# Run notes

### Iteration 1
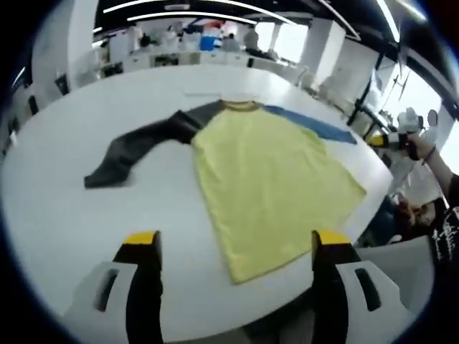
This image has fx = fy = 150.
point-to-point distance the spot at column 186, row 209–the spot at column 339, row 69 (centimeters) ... 543

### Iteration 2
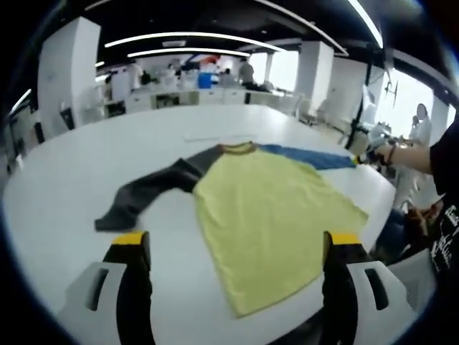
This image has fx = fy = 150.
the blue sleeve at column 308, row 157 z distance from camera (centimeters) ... 50
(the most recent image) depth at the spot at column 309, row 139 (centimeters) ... 66
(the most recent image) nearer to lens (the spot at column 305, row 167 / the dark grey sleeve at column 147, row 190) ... dark grey sleeve at column 147, row 190

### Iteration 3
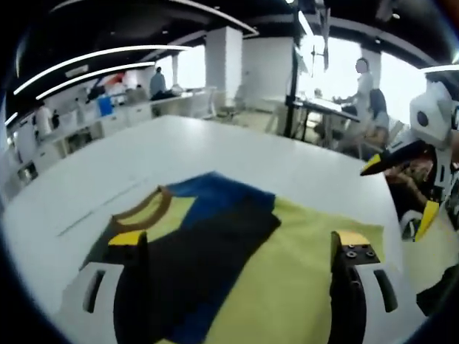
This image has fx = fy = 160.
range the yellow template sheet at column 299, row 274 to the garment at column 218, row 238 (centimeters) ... 12
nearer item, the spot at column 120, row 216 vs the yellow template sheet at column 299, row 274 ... yellow template sheet at column 299, row 274
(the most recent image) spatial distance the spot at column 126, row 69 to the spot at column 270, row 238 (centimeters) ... 696

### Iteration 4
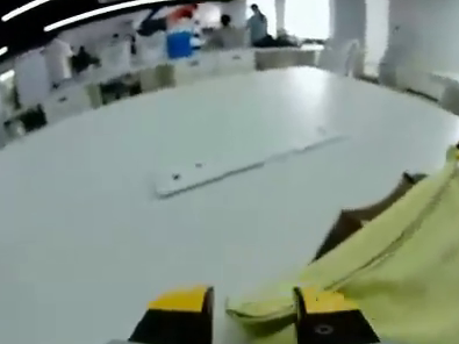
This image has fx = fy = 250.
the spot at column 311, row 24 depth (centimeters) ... 448
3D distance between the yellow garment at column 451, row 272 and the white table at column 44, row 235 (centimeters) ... 40
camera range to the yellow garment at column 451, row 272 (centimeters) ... 12
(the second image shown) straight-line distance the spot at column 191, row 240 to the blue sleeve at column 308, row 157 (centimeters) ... 46
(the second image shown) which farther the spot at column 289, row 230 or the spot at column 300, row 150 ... spot at column 300, row 150
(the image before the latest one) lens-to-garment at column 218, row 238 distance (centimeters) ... 21
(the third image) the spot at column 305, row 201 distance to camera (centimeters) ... 27
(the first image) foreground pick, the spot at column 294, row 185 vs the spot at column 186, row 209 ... spot at column 186, row 209
